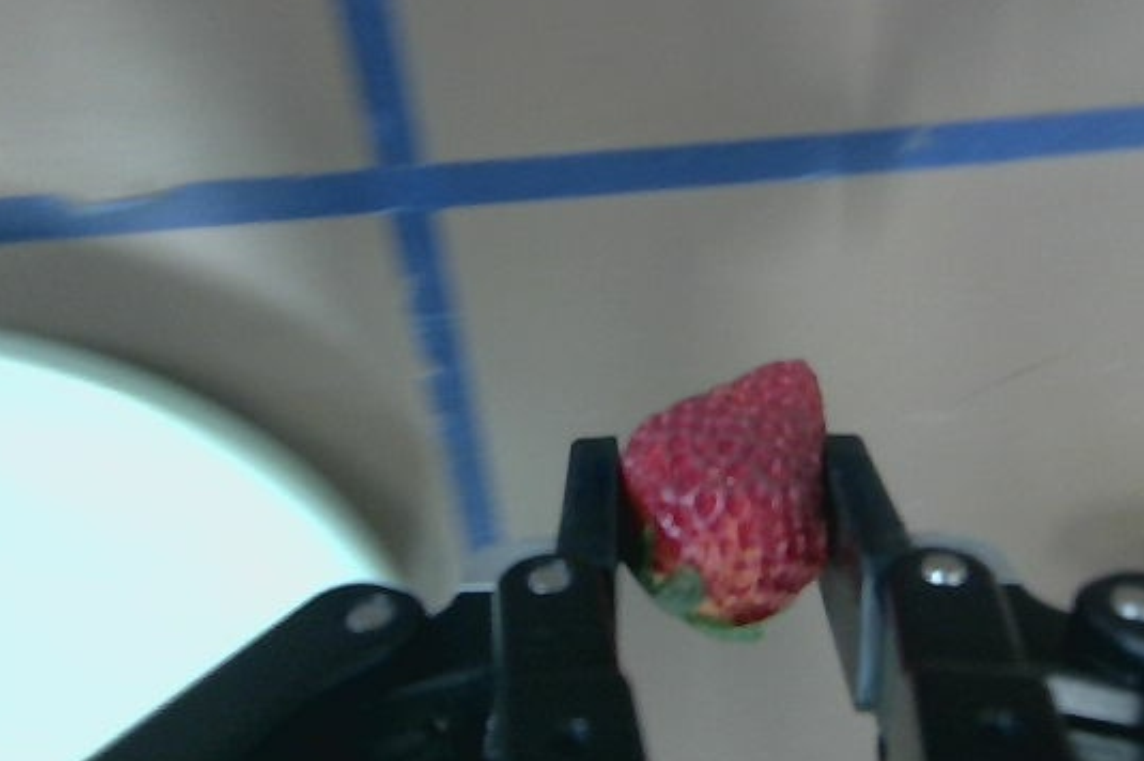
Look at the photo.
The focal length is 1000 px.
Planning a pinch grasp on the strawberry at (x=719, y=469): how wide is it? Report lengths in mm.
25 millimeters
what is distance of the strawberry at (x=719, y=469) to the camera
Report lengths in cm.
13 centimeters
